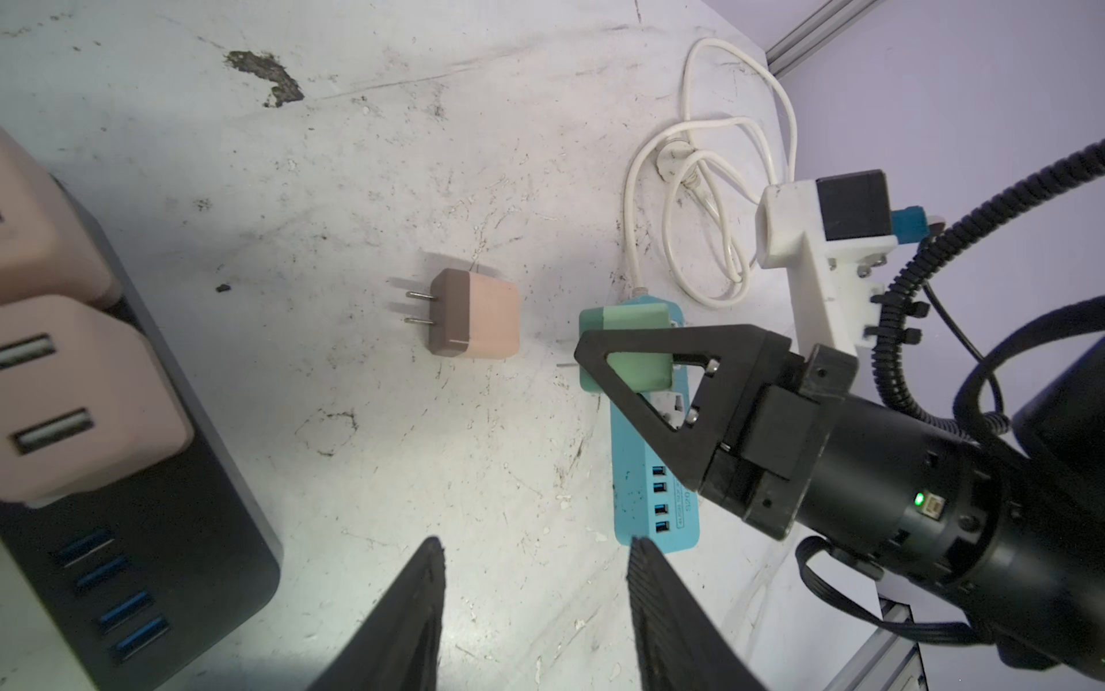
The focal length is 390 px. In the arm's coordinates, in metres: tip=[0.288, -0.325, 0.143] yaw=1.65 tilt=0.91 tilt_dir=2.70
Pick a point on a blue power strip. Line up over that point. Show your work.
Blue power strip: at (654, 502)
Going straight down, the gripper lands at: (405, 514)
Gap right in the picture: about 0.145 m
Gap up in the picture: about -0.002 m
Picture right, in the arm's axes = (cos(yaw), sin(yaw)) = (cos(1.65), sin(1.65)) = (-0.079, 0.997)
Picture up, in the arm's axes = (-sin(yaw), cos(yaw)) = (-0.997, -0.079)
Move = gap right * picture right + gap up * picture up = 0.145 * (-0.079, 0.997) + (-0.002) * (-0.997, -0.079) = (-0.009, 0.145) m
New position = tip + move = (0.288, -0.325) + (-0.009, 0.145) = (0.279, -0.180) m
Length of the move = sqrt((-0.009)^2 + 0.145^2) = 0.145 m
Lined up already (within 0.02 m)? 0.145 >= 0.02, so no
